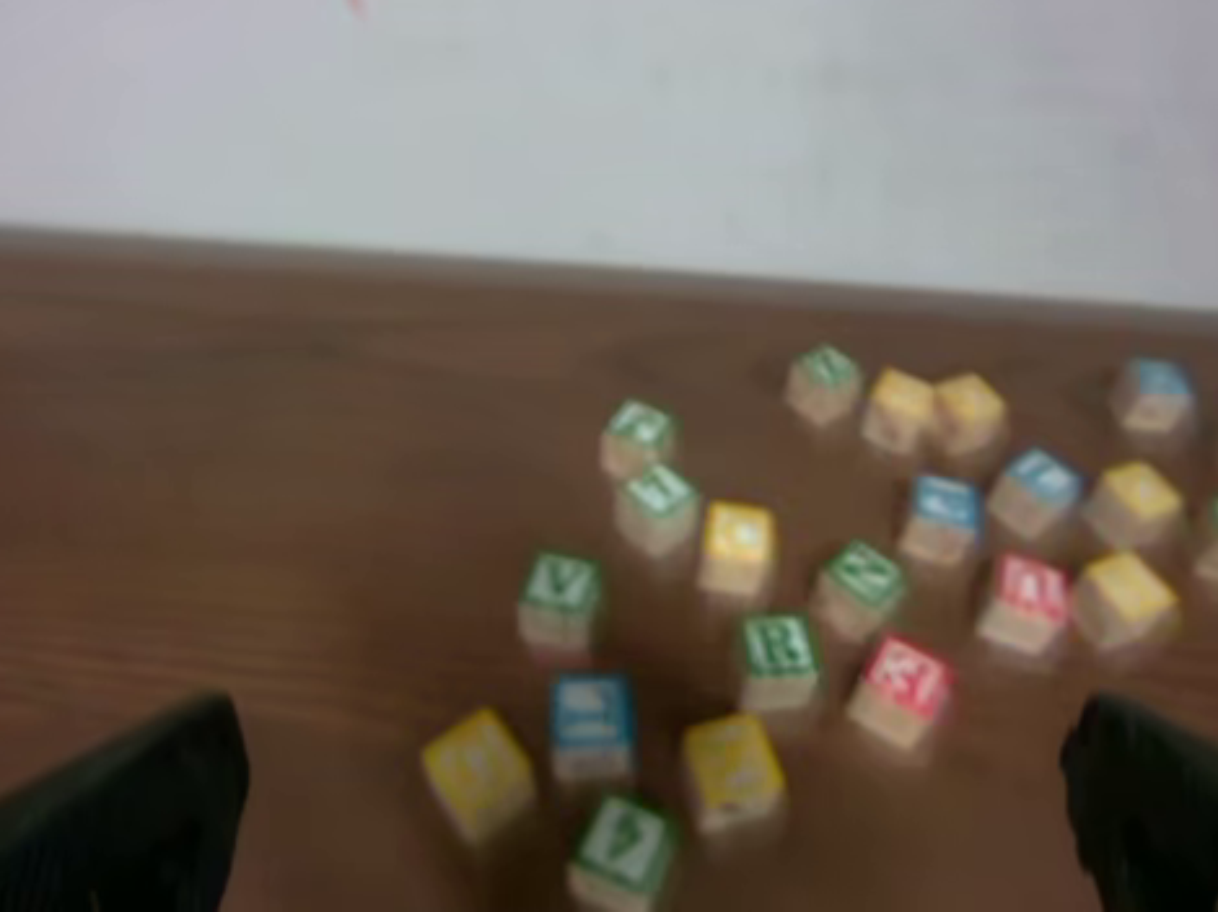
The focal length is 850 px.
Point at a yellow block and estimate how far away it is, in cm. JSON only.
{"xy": [732, 760], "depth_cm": 31.8}
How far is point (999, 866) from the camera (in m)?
0.326
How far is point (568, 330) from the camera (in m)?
0.541
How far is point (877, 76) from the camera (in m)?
0.495
